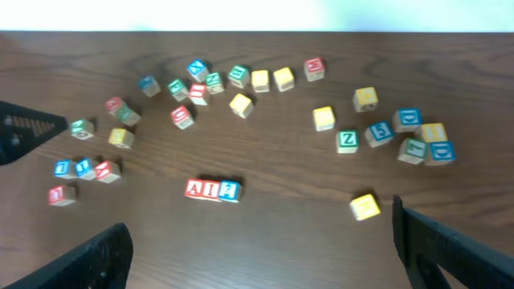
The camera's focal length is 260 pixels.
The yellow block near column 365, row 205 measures four centimetres across.
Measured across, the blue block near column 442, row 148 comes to three centimetres.
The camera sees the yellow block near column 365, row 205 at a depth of thirty-nine centimetres.
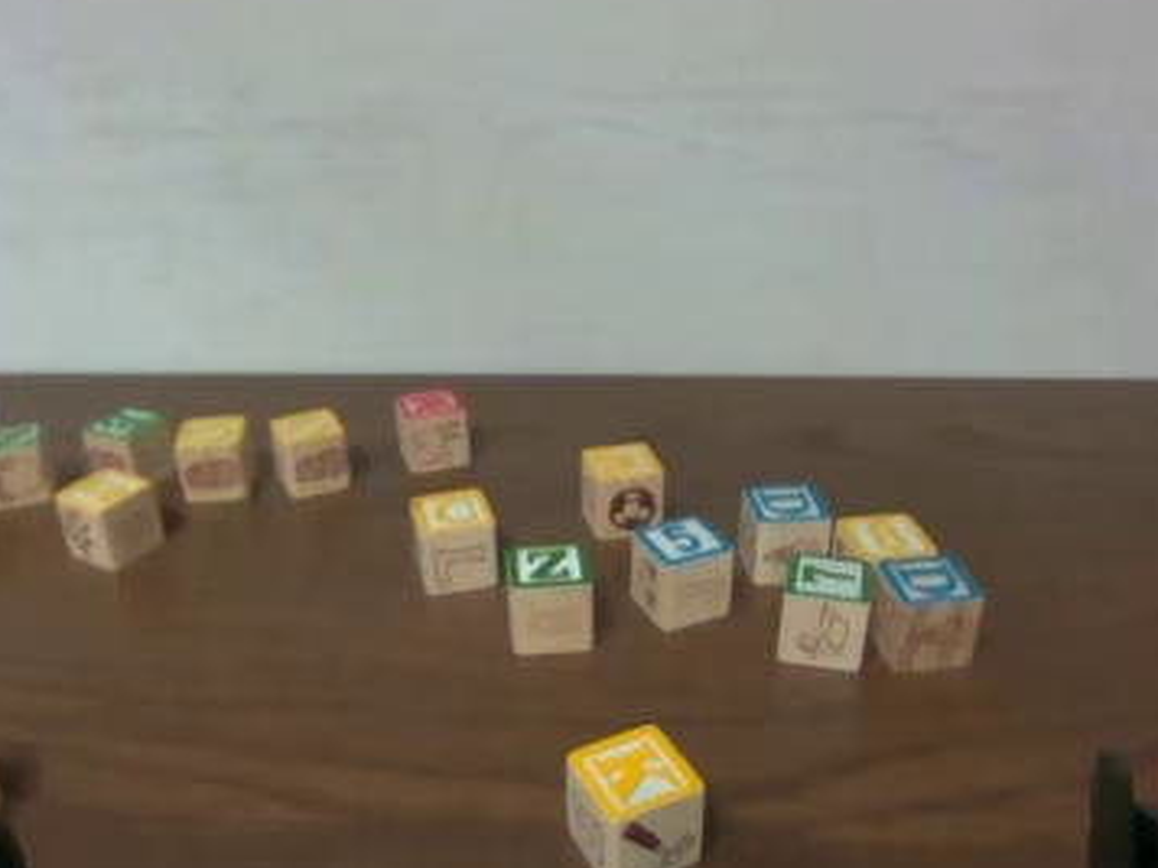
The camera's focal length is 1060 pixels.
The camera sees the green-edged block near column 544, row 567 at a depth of thirty-nine centimetres.
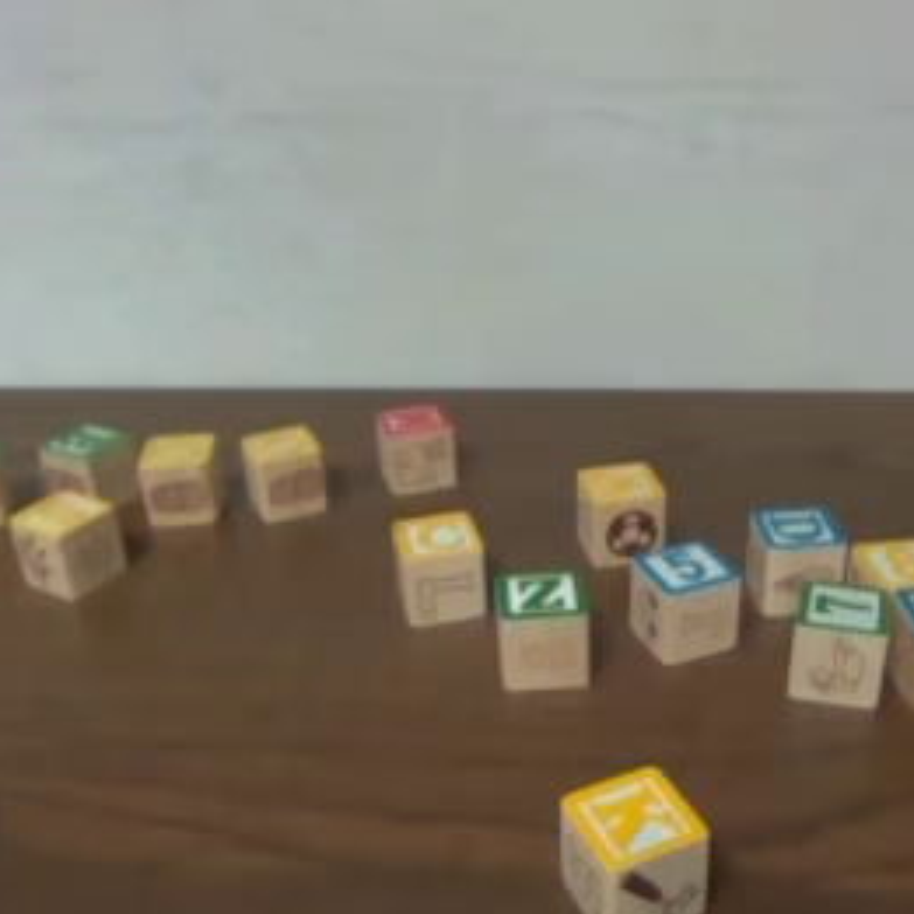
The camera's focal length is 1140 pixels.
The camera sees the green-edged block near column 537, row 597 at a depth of thirty-nine centimetres.
